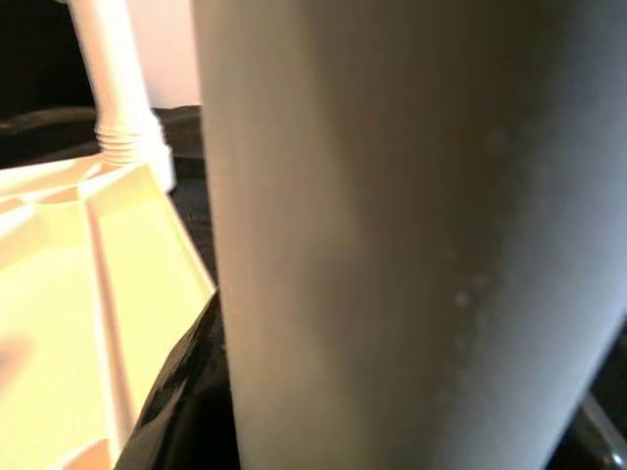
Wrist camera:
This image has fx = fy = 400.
ok so the point at (464, 50) and the point at (98, 31), which one is further away from the camera in this shot
A. the point at (464, 50) B. the point at (98, 31)
B

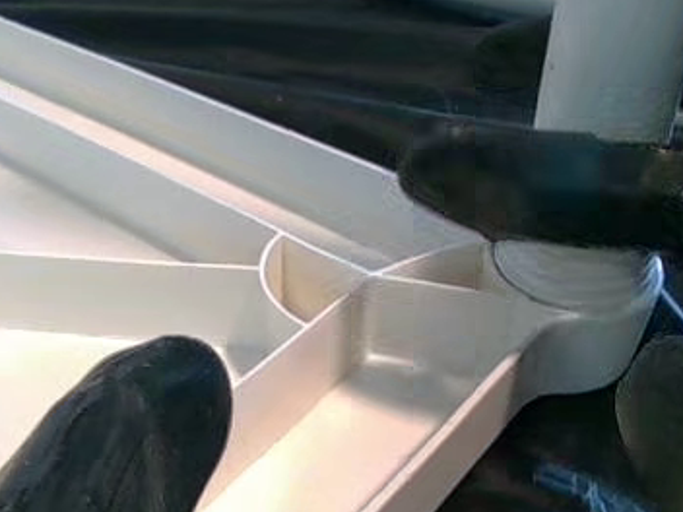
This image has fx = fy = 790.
ok so the point at (259, 43) and the point at (649, 128), which one is further away from the camera in this shot
A. the point at (649, 128) B. the point at (259, 43)
B

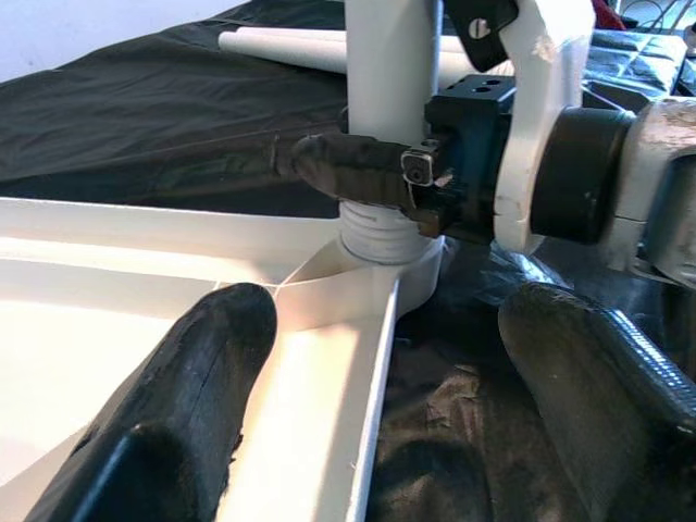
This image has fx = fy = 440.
ok so the point at (516, 240) and the point at (89, 336), which one is further away from the camera in this shot
A. the point at (516, 240) B. the point at (89, 336)
B

